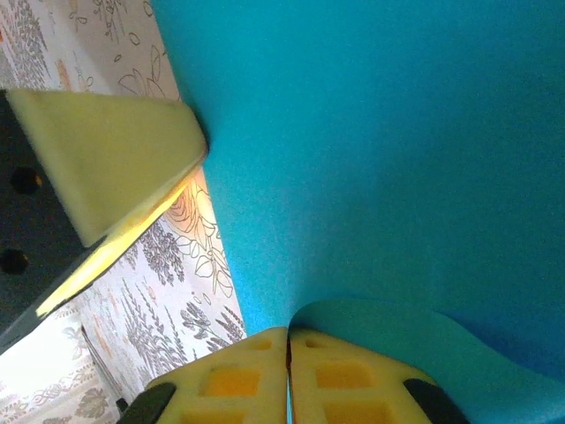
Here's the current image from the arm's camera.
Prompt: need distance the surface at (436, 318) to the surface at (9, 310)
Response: Estimated: 8.3 centimeters.

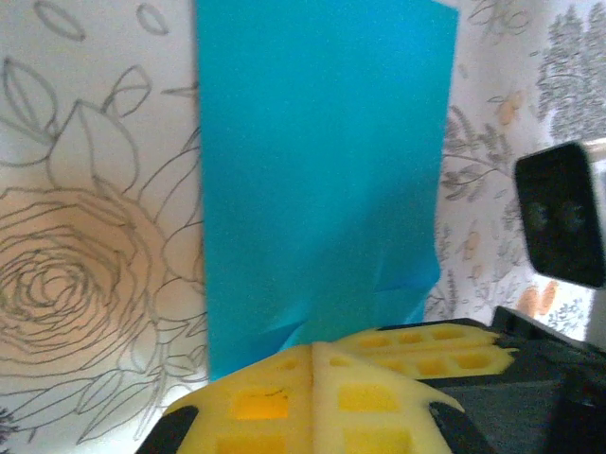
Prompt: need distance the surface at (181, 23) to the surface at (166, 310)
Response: Estimated: 6.2 centimeters.

